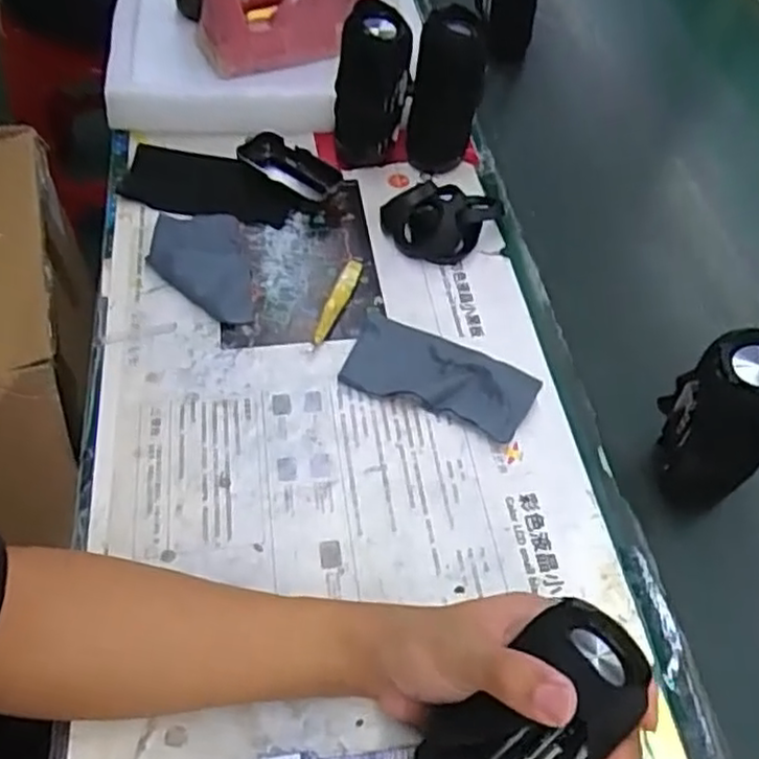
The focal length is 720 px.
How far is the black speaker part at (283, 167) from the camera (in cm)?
73.1
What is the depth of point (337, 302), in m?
0.640
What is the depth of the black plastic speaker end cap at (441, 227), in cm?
69.8
